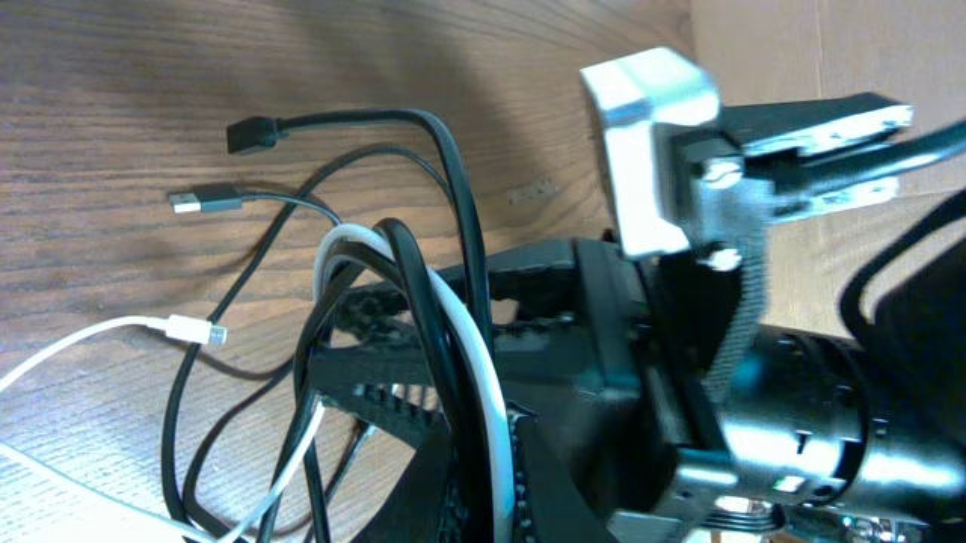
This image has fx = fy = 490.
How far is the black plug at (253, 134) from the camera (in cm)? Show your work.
True size ≈ 2.8 cm
Opposite edges: (227, 140), (276, 129)
Size in pixels = √((276 - 227)² + (140 - 129)²) = 50 px
Depth = focal length × true size / size in pixels = 490 × 2.8 / 50 = 27.4 cm
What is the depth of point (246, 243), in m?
0.29
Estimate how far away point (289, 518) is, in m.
0.30
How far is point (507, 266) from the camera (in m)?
0.16
